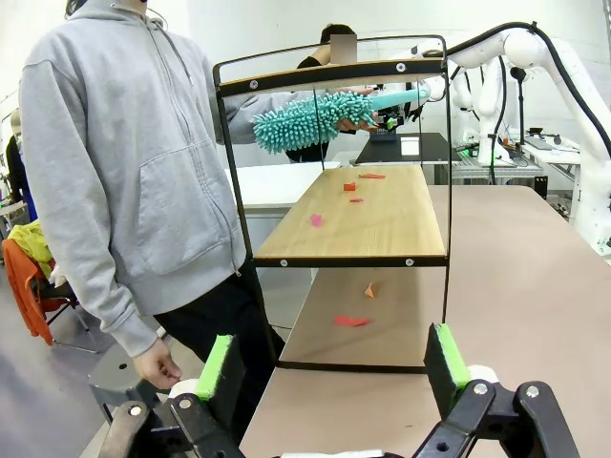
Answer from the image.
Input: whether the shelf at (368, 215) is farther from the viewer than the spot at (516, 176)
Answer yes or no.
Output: No
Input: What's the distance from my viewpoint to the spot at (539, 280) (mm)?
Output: 504 millimeters
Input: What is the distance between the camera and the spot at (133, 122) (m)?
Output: 0.462 meters
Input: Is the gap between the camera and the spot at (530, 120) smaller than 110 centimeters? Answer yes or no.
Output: No
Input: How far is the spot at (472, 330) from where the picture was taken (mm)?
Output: 429 millimeters
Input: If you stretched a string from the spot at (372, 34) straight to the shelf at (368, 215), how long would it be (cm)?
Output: 315.1 centimeters
